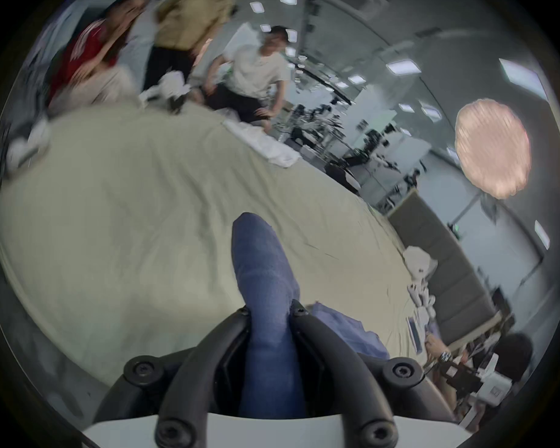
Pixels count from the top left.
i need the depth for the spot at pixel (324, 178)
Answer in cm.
102.3 centimeters.

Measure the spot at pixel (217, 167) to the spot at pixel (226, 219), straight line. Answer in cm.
21.0 centimeters.

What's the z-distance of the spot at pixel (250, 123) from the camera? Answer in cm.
120.1 centimeters.

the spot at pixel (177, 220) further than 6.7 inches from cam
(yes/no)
Yes.

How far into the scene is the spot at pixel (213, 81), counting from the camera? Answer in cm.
98.8 centimeters.

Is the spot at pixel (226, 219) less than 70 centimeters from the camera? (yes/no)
Yes.

